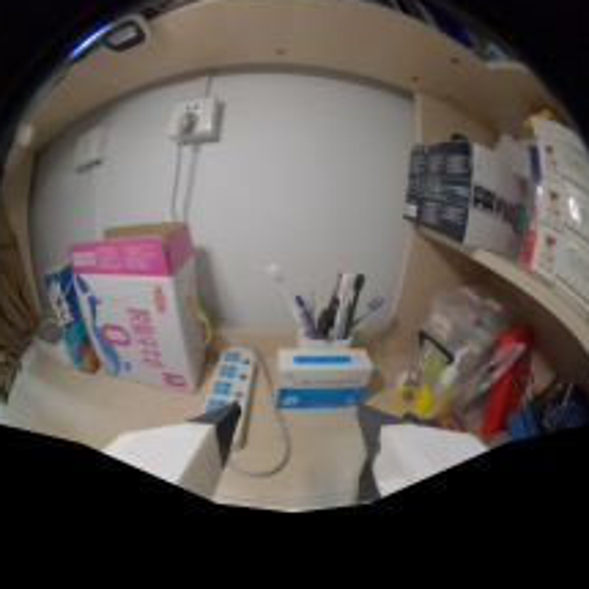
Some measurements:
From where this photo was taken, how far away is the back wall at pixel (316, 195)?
0.439m.
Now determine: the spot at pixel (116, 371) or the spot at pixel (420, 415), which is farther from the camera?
The spot at pixel (116, 371).
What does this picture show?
It shows a cluttered wooden desk against a pale wall, with boxes, pens, a power strip and shelving, seen from behind a gripper.
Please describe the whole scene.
A light wooden desk stands against a pale wall that has a socket with a plug in it. On the desk are a pink and white box, a power strip, a blue and white box, a holder full of pens and some clear plastic containers. A shelf on the right holds more boxes, and two gripper fingers reach in from the bottom.
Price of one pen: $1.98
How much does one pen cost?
One pen costs $1.98.
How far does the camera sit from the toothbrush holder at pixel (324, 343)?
0.382m.
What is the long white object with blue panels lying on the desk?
It is a power strip.
